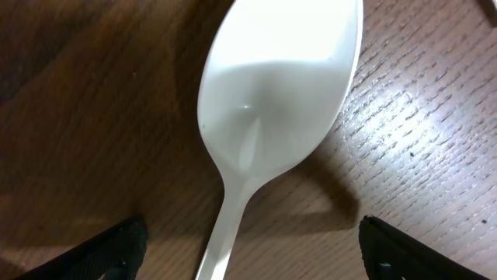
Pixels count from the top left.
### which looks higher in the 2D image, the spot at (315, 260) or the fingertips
the fingertips

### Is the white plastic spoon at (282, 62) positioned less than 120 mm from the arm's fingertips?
yes

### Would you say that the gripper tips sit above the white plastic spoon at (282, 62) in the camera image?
no

